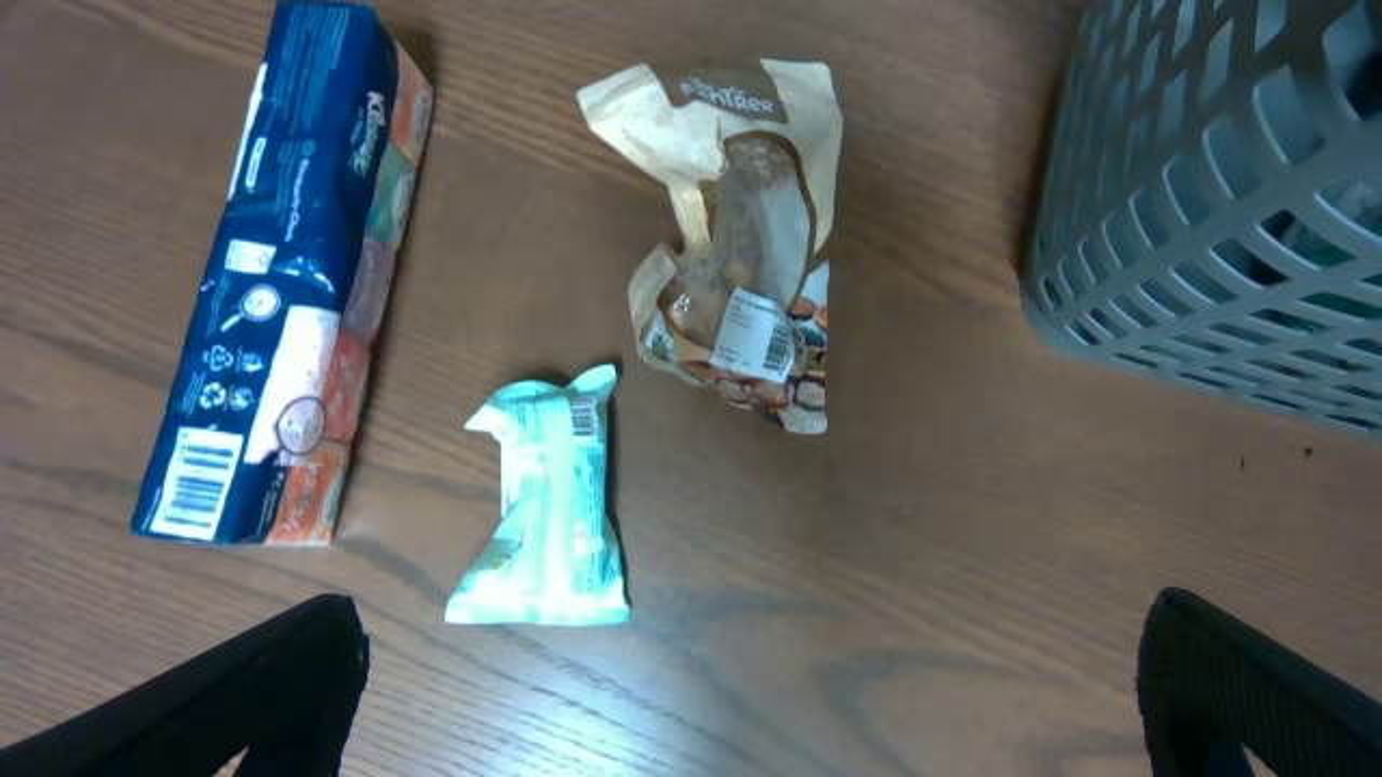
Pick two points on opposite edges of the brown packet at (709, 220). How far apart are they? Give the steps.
Physical size ≈ 17.3 cm
Edges: (709, 70), (709, 383)
Size in pixels = 383 − 70 = 313 px
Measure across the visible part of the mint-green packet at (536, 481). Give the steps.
Physical size ≈ 11.8 cm
Edges: (536, 380), (536, 622)
Size in pixels = 622 − 380 = 242 px
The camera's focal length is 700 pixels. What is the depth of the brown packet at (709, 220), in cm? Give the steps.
Depth = focal length × physical size / size in pixels = 700 × 17.3 / 313 = 38.7 cm
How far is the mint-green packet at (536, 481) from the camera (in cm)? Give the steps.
Depth = focal length × physical size / size in pixels = 700 × 11.8 / 242 = 34.1 cm
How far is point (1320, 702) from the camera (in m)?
0.061
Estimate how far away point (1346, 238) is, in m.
0.192
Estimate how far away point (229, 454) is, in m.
0.300
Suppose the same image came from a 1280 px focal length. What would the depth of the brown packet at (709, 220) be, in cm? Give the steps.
Depth = focal length × physical size / size in pixels = 1280 × 17.3 / 313 = 70.7 cm
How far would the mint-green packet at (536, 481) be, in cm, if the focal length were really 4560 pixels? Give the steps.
Depth = focal length × physical size / size in pixels = 4560 × 11.8 / 242 = 222.3 cm
